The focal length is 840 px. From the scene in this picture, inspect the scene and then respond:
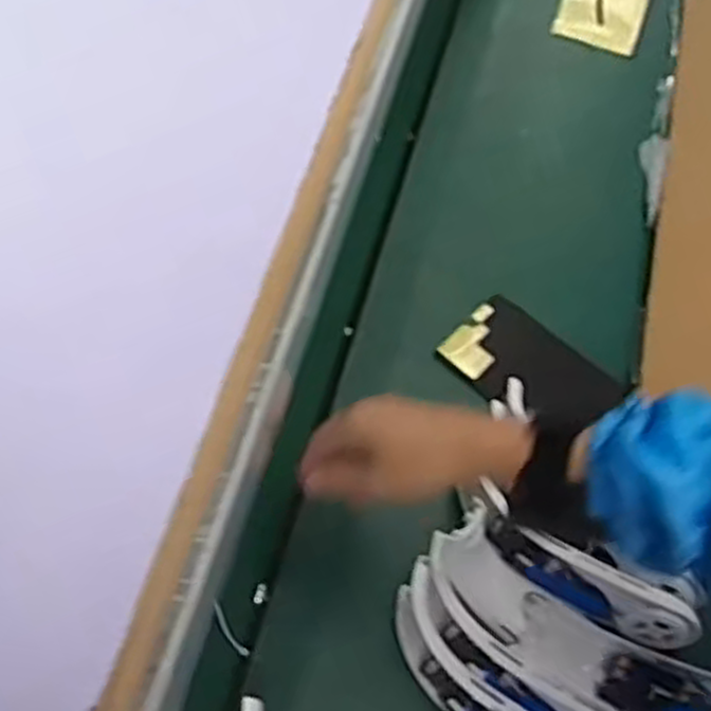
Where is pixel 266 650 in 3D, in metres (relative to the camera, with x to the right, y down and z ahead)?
(-0.063, 0.210, 0.576)

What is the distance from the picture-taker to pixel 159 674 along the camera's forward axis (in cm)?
14.7

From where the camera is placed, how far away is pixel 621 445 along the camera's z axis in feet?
1.375

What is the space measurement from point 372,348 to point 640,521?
34.8 centimetres

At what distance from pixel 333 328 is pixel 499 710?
1.154 ft

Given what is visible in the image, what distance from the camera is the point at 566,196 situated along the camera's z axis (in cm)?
85.6

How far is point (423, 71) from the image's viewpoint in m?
0.933

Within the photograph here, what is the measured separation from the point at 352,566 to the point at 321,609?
4.1cm

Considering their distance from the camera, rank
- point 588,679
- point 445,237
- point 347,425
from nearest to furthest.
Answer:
point 347,425 < point 588,679 < point 445,237

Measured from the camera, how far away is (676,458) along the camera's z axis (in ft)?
1.324

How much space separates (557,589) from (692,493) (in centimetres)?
24.7

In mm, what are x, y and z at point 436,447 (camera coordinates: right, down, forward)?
(44, 52, 470)

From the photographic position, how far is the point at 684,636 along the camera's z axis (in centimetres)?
58.8

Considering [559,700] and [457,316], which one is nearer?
[559,700]

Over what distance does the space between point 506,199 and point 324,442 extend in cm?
42.7

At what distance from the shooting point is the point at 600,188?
0.862 metres

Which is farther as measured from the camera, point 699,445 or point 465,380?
point 465,380

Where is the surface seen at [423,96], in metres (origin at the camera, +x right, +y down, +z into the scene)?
(0.066, -0.262, 0.913)

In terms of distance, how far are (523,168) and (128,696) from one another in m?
0.803

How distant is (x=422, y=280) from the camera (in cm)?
77.6

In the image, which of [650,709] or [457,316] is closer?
[650,709]

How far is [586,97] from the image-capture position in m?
0.934

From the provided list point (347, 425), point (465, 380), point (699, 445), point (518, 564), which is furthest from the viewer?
point (465, 380)
